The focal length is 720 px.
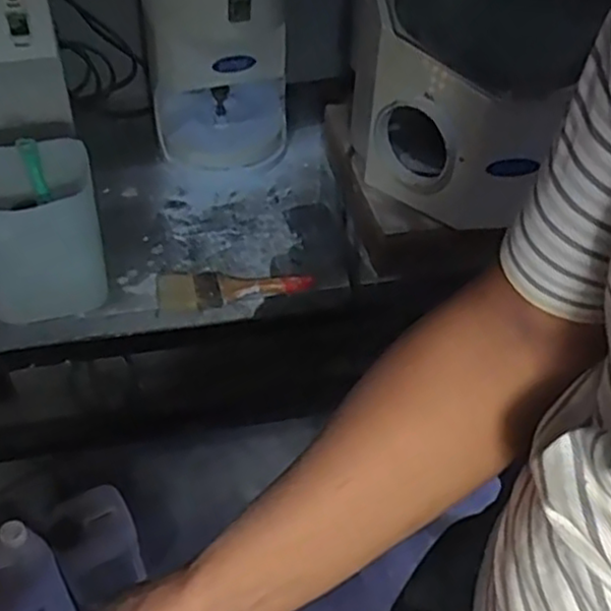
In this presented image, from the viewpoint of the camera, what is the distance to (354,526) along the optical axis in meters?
0.433

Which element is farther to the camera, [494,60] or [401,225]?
[401,225]

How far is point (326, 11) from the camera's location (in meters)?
1.239

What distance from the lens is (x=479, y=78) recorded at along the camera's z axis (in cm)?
79.3

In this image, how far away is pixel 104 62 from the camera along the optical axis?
1205 mm

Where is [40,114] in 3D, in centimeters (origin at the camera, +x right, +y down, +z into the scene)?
(-38.1, -27.4, 101.9)

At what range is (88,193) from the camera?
30.71 inches

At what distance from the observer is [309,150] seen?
1.151m

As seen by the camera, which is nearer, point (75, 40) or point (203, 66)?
point (203, 66)

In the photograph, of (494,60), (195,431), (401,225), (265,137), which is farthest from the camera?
(195,431)

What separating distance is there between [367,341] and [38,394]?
72.3cm

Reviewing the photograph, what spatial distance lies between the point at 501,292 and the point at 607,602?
178 millimetres

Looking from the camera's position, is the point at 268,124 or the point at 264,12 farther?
the point at 268,124

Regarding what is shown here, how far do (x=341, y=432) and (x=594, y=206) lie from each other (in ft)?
0.634

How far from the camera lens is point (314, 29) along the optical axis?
1225 millimetres

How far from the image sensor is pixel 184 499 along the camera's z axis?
1.477m

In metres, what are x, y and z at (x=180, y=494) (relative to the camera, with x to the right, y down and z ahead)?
(-0.258, 0.390, 1.477)

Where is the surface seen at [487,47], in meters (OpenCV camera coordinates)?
(0.204, -0.290, 0.811)

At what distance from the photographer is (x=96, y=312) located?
883 millimetres

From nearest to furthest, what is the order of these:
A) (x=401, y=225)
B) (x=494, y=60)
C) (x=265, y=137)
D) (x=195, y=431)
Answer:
(x=494, y=60)
(x=401, y=225)
(x=265, y=137)
(x=195, y=431)

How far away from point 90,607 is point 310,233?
77.1 cm

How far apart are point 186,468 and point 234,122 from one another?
72.7cm

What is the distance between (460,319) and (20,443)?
1191mm
